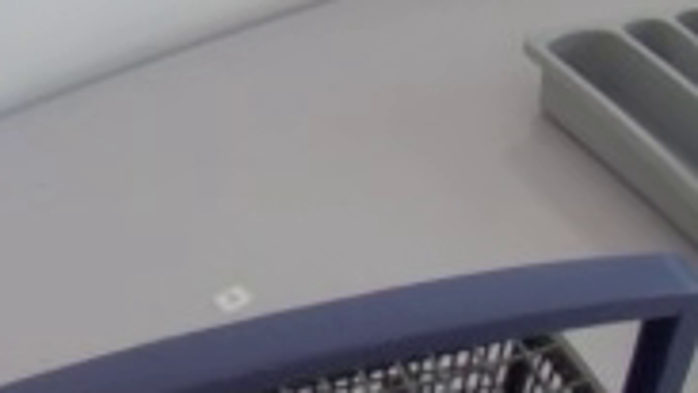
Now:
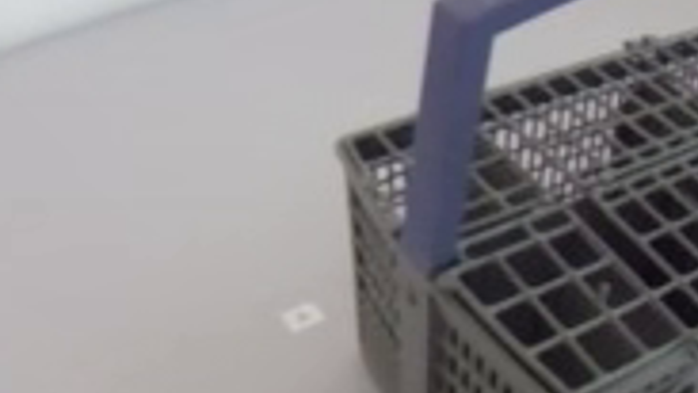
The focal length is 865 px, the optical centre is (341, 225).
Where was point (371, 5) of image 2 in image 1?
[90, 171]
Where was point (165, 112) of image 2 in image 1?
out of view
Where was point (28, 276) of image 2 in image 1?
out of view
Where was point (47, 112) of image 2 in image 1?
out of view
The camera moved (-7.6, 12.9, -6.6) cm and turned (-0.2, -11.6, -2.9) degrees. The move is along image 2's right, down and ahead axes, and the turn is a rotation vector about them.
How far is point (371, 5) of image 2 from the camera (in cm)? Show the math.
In image 1: (90, 171)
Lens distortion: too large to triangulate
Depth by eye ≈ 67.2 cm
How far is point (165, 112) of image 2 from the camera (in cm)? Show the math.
In image 1: out of view, so can't triangulate
Depth by eye ≈ 57.0 cm
